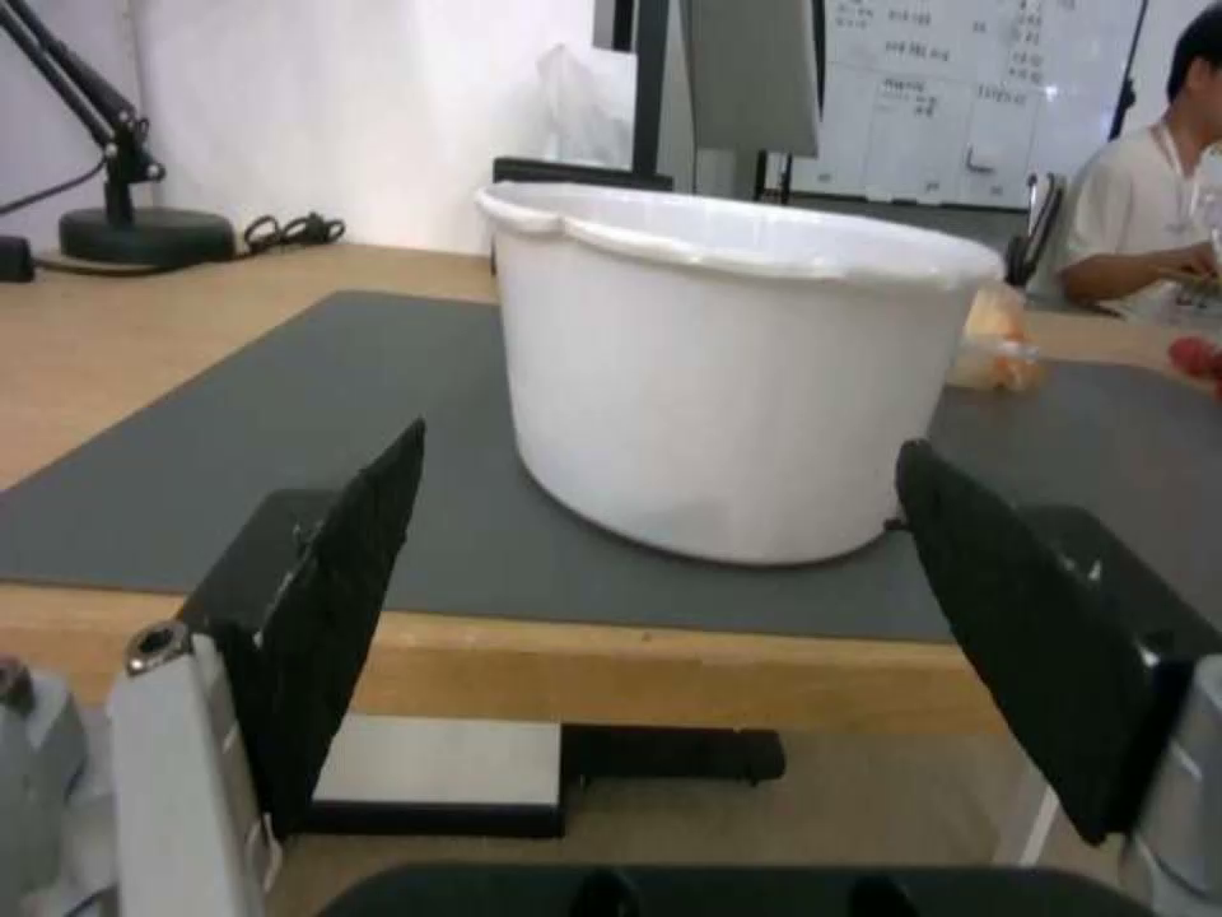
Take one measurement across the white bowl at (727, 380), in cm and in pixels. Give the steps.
Physical size ≈ 17.2 cm
Opposite edges: (506, 353), (935, 406)
Size in the image = √((935 - 506)² + (406 - 353)²) = 432 px
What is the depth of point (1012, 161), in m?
2.78
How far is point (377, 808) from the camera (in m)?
1.05
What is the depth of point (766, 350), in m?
0.20
